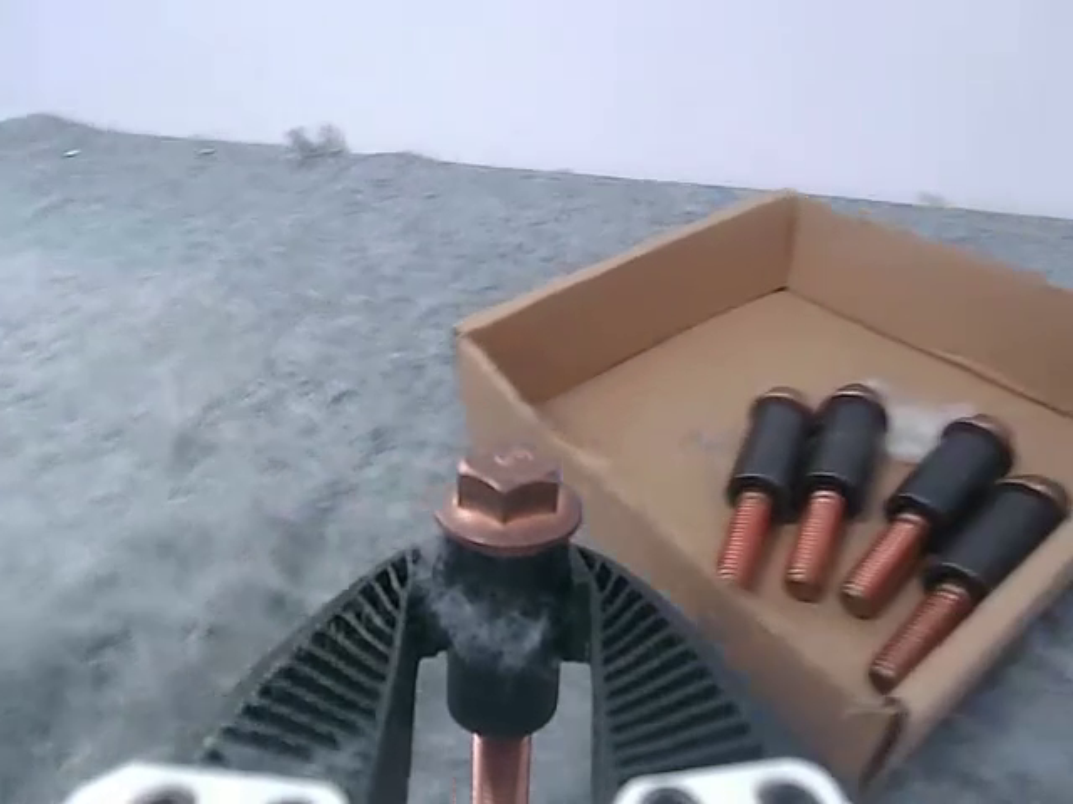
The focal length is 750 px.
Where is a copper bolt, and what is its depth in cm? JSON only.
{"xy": [881, 573], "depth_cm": 18.6}
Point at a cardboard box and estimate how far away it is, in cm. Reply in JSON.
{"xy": [627, 367], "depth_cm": 27.1}
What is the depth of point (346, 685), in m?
0.09
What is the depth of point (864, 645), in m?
0.18
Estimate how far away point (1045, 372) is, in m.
0.23
